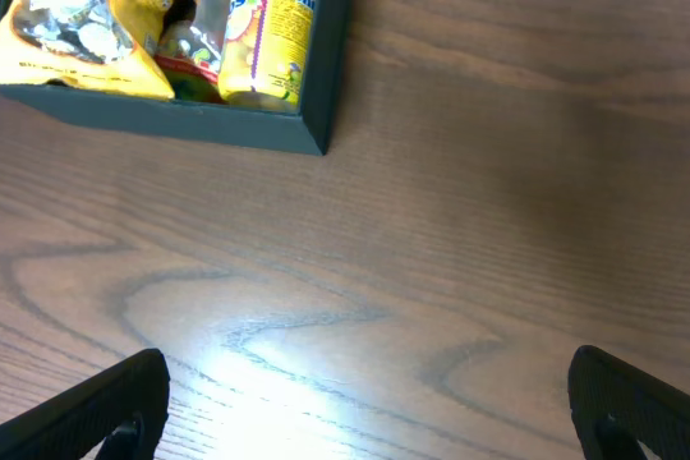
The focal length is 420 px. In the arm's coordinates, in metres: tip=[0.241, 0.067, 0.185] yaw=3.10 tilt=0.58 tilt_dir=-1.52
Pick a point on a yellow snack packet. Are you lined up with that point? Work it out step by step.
Yellow snack packet: pixel (76, 42)
Where the gripper would land: (380, 321)
Offset right in the picture: about -0.178 m
Offset up in the picture: about 0.162 m
Picture right, in the arm's axes = (cos(yaw), sin(yaw)) = (cos(3.10), sin(3.10)) = (-0.999, 0.042)
Picture up, in the arm's axes = (-sin(yaw), cos(yaw)) = (-0.042, -0.999)
Move = offset right * picture right + offset up * picture up = -0.178 * (-0.999, 0.042) + 0.162 * (-0.042, -0.999) = (0.171, -0.169) m
New position = tip + move = (0.241, 0.067) + (0.171, -0.169) = (0.412, -0.102) m
Distance to move = sqrt(0.171^2 + (-0.169)^2) = 0.240 m
Lined up (within 0.02 m)? 0.240 >= 0.02, so no
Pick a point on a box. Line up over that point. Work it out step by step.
Box: pixel (217, 123)
Where the gripper would land: (380, 321)
Offset right in the picture: about -0.101 m
Offset up in the picture: about 0.123 m
Picture right, in the arm's axes = (cos(yaw), sin(yaw)) = (cos(3.10), sin(3.10)) = (-0.999, 0.042)
Picture up, in the arm's axes = (-sin(yaw), cos(yaw)) = (-0.042, -0.999)
Move = offset right * picture right + offset up * picture up = -0.101 * (-0.999, 0.042) + 0.123 * (-0.042, -0.999) = (0.096, -0.127) m
New position = tip + move = (0.241, 0.067) + (0.096, -0.127) = (0.337, -0.060) m
Distance to move = sqrt(0.096^2 + (-0.127)^2) = 0.159 m
Already lined up (within 0.02 m)? 0.159 >= 0.02, so no
